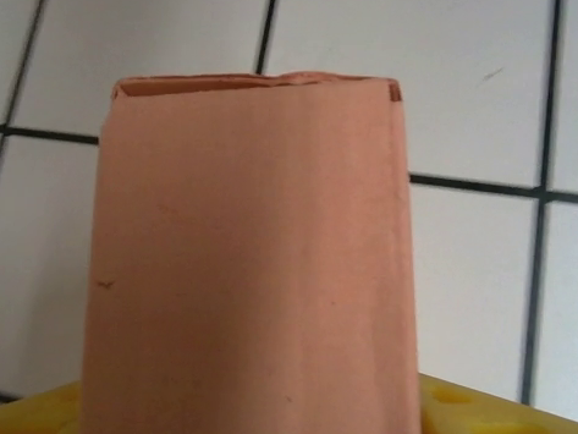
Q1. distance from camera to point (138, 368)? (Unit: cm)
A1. 6.2 centimeters

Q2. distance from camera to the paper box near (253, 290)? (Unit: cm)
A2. 6.5 centimeters

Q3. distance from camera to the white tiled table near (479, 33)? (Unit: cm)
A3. 17.3 centimeters

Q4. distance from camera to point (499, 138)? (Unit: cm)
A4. 16.4 centimeters

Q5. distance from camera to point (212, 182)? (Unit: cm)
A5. 6.7 centimeters

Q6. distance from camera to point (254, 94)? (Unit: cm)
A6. 7.0 centimeters

